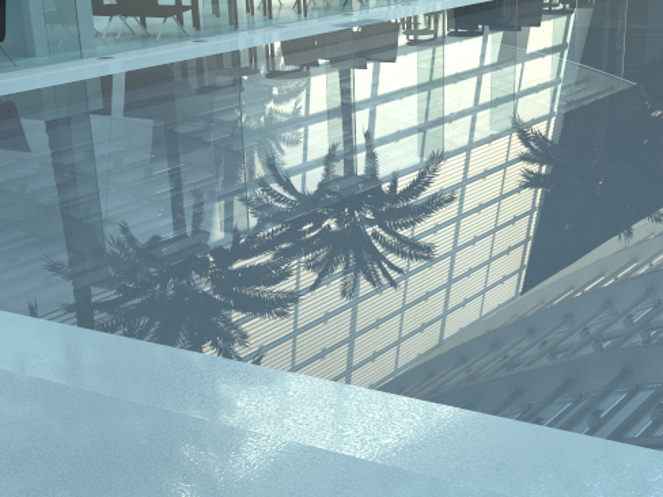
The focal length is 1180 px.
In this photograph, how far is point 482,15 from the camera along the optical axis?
1772 cm

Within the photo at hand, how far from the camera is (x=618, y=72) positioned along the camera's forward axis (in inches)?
462

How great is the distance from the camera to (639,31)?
14989 millimetres

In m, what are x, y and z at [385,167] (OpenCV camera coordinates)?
(0.35, -0.52, 7.97)

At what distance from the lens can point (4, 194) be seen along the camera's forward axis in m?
7.62

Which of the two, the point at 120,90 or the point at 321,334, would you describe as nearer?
the point at 321,334

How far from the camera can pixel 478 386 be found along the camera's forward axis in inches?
168

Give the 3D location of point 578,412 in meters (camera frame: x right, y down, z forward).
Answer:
(0.84, 0.56, 4.01)

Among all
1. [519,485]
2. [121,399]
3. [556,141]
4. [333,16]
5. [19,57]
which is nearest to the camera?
[519,485]

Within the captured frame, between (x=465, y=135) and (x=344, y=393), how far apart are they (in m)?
5.00

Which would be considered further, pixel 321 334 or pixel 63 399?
pixel 321 334

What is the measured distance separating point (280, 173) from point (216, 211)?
1.04 meters

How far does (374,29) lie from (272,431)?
42.9 feet

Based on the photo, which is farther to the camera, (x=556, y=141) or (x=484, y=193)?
(x=556, y=141)

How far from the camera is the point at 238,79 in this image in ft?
40.3

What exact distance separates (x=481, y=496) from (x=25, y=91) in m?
9.60

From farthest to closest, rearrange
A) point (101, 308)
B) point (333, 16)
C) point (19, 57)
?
point (333, 16) → point (19, 57) → point (101, 308)

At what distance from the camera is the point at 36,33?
13.4 meters

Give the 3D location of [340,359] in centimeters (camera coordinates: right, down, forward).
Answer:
(3, 43, 459)

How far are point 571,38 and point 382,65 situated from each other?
292 cm

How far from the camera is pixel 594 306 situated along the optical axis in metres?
5.09

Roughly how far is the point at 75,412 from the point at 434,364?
1353mm

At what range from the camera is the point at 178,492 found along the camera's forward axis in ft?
11.3
